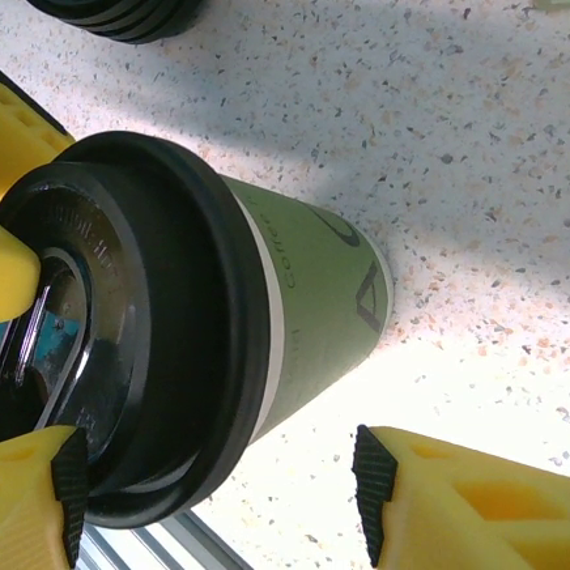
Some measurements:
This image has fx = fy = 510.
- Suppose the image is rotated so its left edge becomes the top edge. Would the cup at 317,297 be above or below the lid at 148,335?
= below
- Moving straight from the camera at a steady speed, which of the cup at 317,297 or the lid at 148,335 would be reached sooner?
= the lid
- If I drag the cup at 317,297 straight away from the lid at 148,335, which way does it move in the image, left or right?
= right
